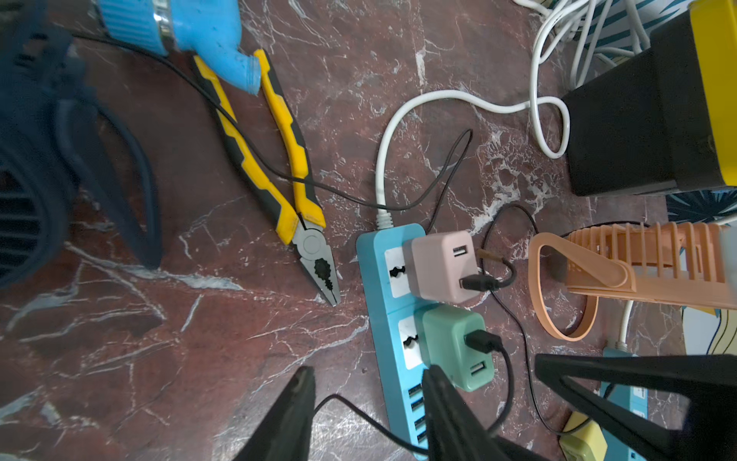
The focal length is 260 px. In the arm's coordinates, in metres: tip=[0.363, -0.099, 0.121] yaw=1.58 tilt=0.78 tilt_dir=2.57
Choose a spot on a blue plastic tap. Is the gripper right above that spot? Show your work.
Blue plastic tap: pixel (198, 26)
Spot straight below the gripper: (297, 326)
Error right in the picture ≈ -0.072 m
Error up in the picture ≈ 0.167 m
Picture right, in the arm's axes = (cos(yaw), sin(yaw)) = (cos(1.58), sin(1.58)) = (-0.009, 1.000)
Picture up, in the arm's axes = (-sin(yaw), cos(yaw)) = (-1.000, -0.009)
Move = error right * picture right + error up * picture up = -0.072 * (-0.009, 1.000) + 0.167 * (-1.000, -0.009) = (-0.166, -0.074) m
Target = tip + move = (0.363, -0.099) + (-0.166, -0.074) = (0.197, -0.173) m
Distance to move = sqrt((-0.166)^2 + (-0.074)^2) = 0.182 m
Lined up (within 0.02 m)? 0.182 >= 0.02, so no
